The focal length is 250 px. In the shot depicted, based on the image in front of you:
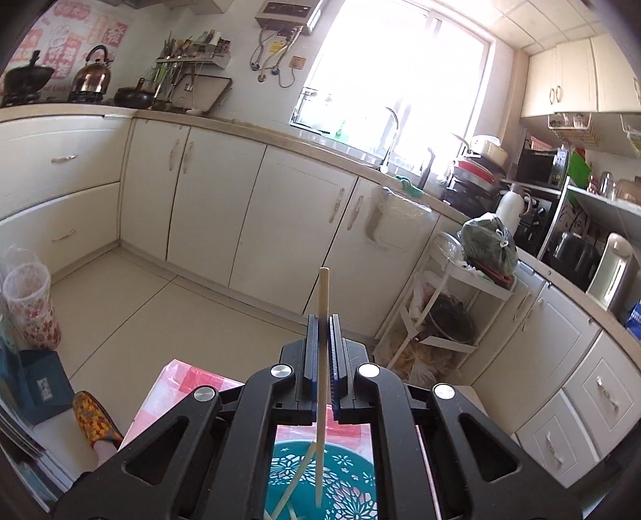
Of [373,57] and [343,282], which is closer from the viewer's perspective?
[343,282]

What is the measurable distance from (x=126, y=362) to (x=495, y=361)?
1.38 meters

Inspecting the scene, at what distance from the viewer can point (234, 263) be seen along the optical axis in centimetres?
105.4

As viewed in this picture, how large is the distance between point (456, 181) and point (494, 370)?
1.07 metres

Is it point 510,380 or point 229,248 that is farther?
point 229,248

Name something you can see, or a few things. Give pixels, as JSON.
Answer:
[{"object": "teal cut-out basket", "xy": [353, 491]}, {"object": "white wire rack", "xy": [482, 283]}, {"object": "wooden chopstick", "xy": [323, 296]}]

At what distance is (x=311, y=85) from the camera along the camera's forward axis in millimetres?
1232

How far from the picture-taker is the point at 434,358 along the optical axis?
916mm

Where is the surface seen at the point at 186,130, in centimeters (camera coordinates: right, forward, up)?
(-56.6, 83.3, 55.2)

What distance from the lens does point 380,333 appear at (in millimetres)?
1121

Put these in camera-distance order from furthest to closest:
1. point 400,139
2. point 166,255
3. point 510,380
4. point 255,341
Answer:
point 400,139 → point 166,255 → point 255,341 → point 510,380

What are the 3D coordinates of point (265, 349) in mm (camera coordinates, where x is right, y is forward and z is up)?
(-222, 958, -367)

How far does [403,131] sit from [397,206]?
33.89 inches

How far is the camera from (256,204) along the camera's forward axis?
94.5cm

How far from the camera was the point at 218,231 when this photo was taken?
999 mm

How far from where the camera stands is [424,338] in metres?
0.77

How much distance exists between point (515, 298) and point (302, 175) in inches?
38.34

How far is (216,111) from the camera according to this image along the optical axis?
1.24m
